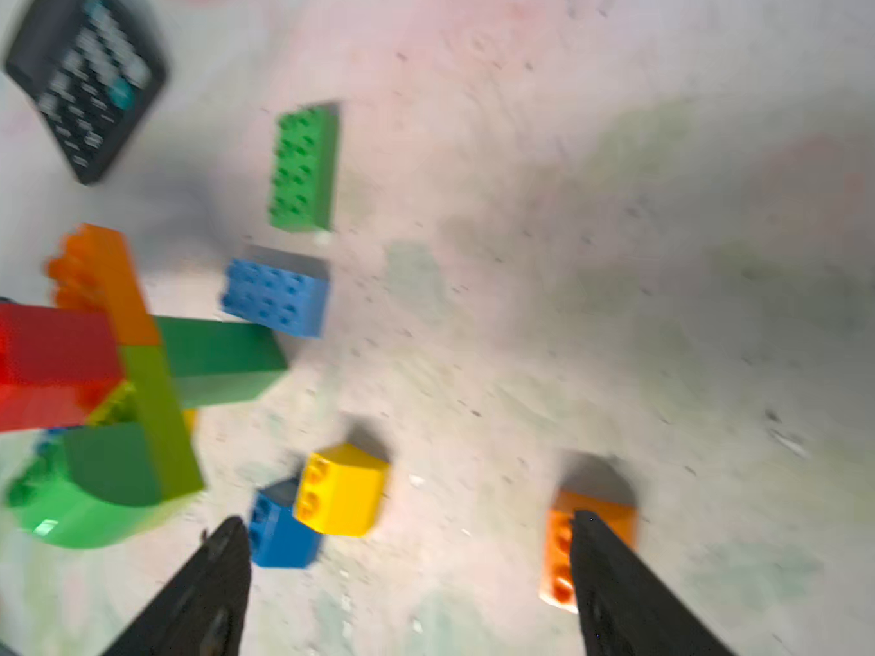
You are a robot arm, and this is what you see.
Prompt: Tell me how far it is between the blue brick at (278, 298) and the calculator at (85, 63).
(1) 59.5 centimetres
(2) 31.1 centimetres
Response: (2) 31.1 centimetres

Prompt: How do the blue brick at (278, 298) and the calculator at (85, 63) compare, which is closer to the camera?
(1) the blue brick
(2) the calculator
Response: (1) the blue brick

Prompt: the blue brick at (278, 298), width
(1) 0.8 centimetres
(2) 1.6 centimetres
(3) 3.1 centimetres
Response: (3) 3.1 centimetres

